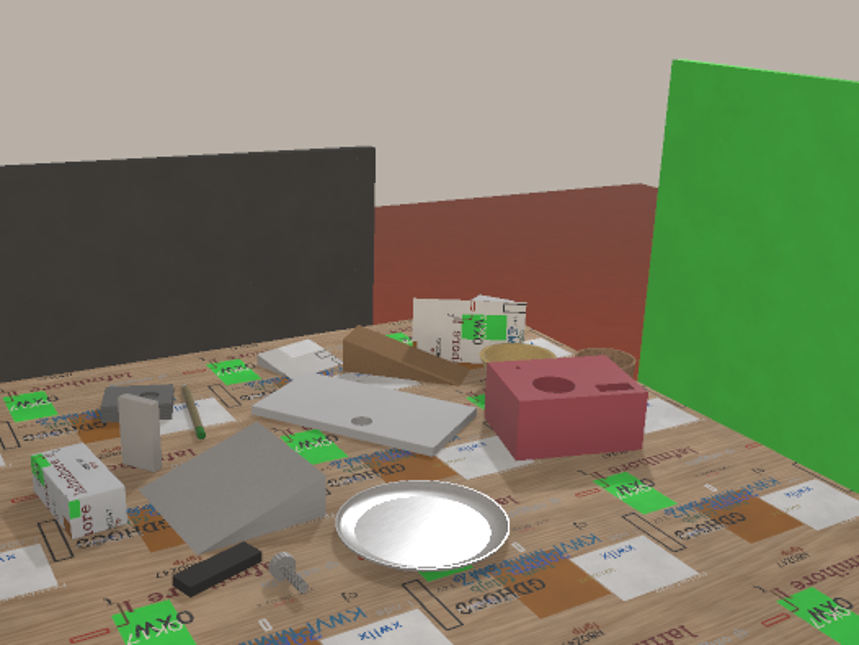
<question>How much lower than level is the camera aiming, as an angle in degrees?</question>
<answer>19°</answer>
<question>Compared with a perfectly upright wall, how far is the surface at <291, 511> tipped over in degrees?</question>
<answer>0°</answer>
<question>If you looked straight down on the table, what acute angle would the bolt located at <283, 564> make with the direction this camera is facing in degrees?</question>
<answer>34°</answer>
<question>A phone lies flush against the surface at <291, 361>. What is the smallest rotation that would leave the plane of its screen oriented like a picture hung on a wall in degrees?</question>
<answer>78°</answer>
